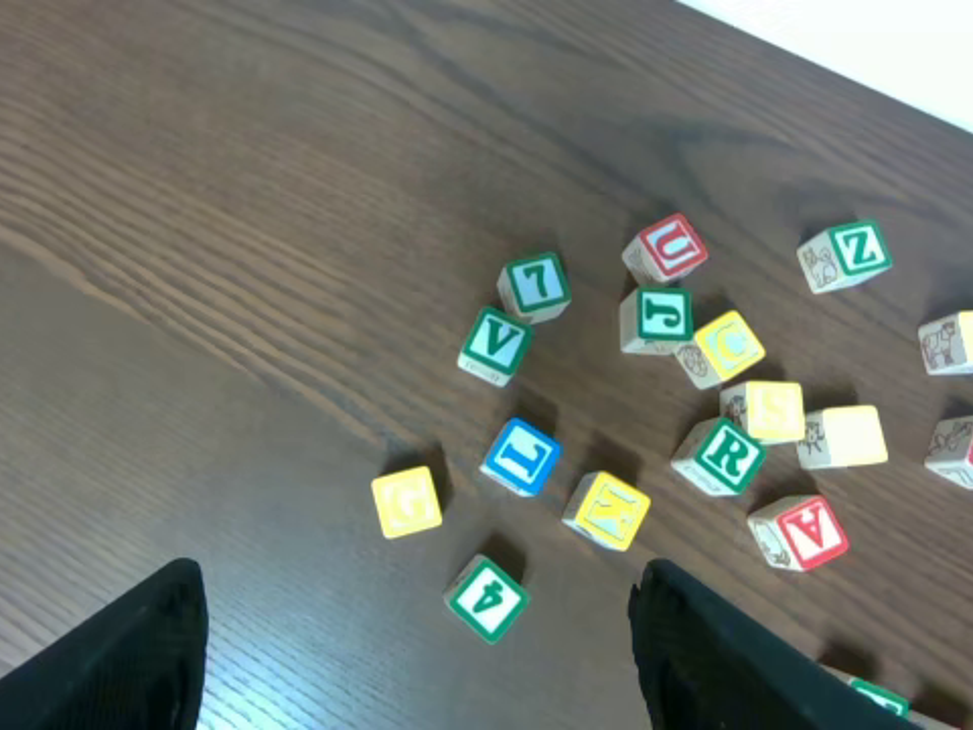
(1) How much more forward travel do the fingers need to be level with the red-faced cube at <795, 526>?
Solution: 0.192 m
(2) How far into the scene is the yellow cube at <406, 505>, counting from the camera?
Solution: 0.330 m
(3) Identify whether the red-faced cube at <795, 526> is left or right of the gripper in the image.
Solution: Right
(4) I need to line up with the yellow cube at <406, 505>. How far sideways?
Solution: 0.004 m to the left
